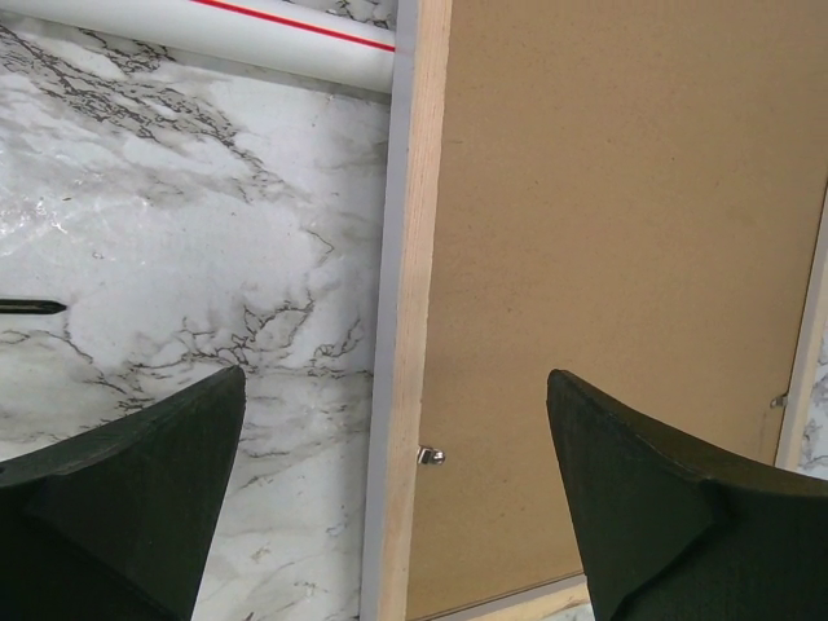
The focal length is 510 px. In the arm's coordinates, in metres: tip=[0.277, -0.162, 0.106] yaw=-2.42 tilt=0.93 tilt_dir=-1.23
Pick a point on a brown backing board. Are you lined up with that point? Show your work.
Brown backing board: at (634, 167)
Going straight down, the gripper lands at: (312, 351)
Gap right in the image ≈ 0.163 m
Gap up in the image ≈ 0.093 m
Image right, in the arm's axes = (cos(yaw), sin(yaw)) = (cos(-2.42), sin(-2.42)) = (-0.751, -0.661)
Image up, in the arm's axes = (-sin(yaw), cos(yaw)) = (0.661, -0.751)
Move = gap right × image right + gap up × image up = 0.163 × (-0.751, -0.661) + 0.093 × (0.661, -0.751) = (-0.061, -0.178) m
Goal = tip + move = (0.277, -0.162) + (-0.061, -0.178) = (0.216, -0.340) m
Length of the move = √((-0.061)² + (-0.178)²) = 0.188 m
Lined up (within 0.02 m)? 0.188 ≥ 0.02, so no
